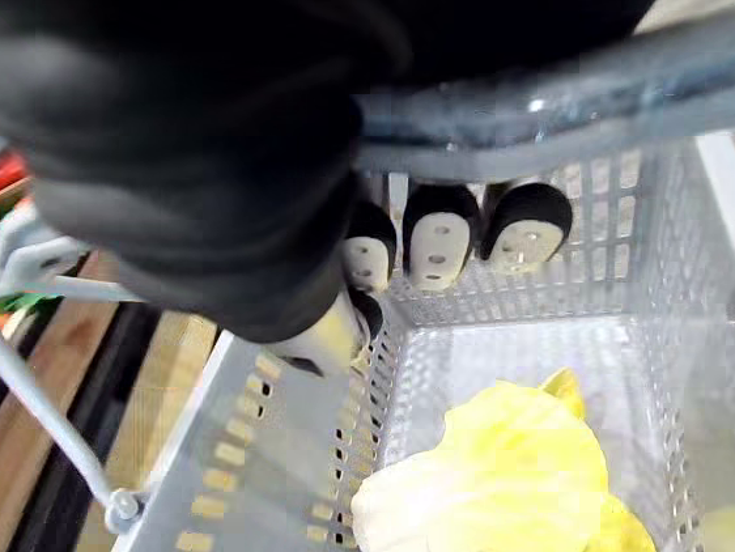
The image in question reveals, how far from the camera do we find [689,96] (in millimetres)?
52

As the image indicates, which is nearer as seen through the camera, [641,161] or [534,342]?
[641,161]

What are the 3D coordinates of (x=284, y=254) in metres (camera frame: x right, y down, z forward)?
(-0.013, -0.003, 0.062)

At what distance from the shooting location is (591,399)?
11.77 inches

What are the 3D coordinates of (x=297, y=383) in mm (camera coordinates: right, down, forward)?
(-46, 71, 253)

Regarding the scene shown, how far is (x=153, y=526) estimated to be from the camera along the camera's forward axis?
6.08 inches

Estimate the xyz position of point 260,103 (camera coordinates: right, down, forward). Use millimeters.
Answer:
(-13, -20, 48)

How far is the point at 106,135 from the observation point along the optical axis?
4.3 cm

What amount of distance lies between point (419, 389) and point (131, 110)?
1.140 ft

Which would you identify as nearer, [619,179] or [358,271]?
[358,271]

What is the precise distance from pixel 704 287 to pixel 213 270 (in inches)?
7.16

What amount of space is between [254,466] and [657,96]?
0.226 metres

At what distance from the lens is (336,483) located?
0.914ft

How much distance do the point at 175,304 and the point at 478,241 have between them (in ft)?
0.230

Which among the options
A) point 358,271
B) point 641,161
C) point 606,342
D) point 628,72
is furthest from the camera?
point 606,342

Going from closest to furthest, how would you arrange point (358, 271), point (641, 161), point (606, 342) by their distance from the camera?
point (358, 271) < point (641, 161) < point (606, 342)

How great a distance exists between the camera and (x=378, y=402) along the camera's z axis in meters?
0.348

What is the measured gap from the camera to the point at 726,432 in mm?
137

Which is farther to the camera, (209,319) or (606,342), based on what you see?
(606,342)

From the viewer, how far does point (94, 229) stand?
0.176 feet

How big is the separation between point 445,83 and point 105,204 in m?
0.050

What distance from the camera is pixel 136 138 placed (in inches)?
1.72

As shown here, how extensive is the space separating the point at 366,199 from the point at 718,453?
0.543 ft
